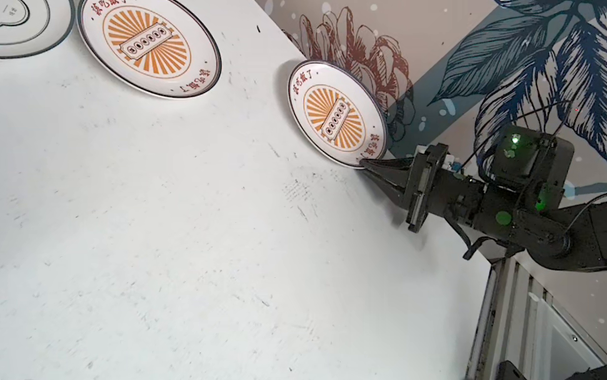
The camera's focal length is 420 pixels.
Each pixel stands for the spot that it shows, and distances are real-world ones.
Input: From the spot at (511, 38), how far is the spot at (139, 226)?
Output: 21.5 inches.
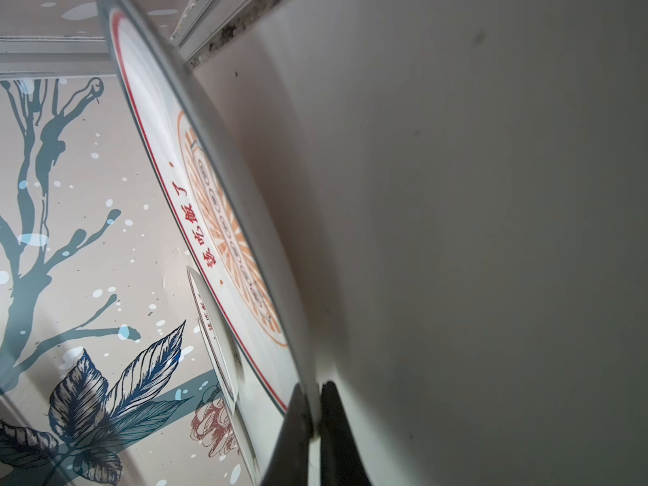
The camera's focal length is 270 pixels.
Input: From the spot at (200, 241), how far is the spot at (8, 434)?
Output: 23.3 inches.
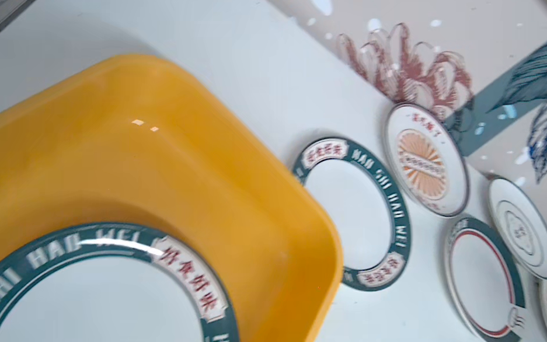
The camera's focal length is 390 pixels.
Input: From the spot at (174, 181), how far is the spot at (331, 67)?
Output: 11.8 inches.
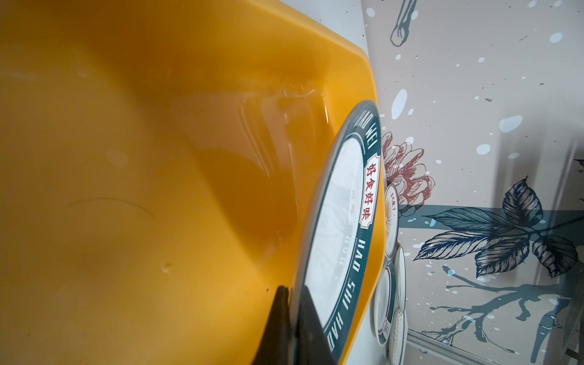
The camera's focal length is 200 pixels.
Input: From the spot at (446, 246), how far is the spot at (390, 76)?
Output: 19.5 inches.
